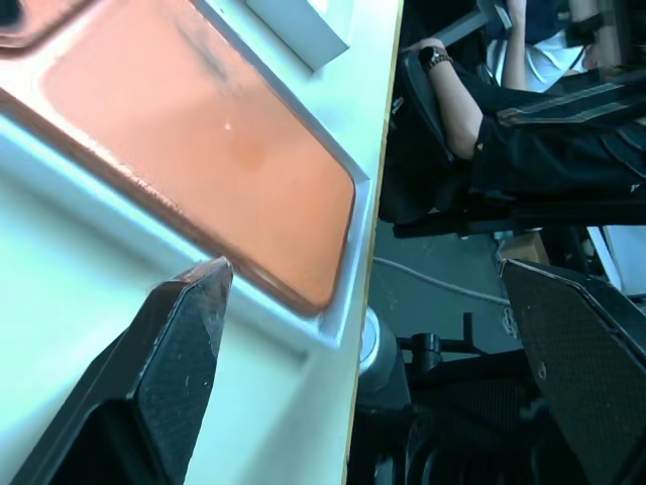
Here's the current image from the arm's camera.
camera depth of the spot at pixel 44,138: 101 millimeters
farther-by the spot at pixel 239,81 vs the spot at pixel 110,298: 65 millimeters
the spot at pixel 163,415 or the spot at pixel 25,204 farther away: the spot at pixel 25,204
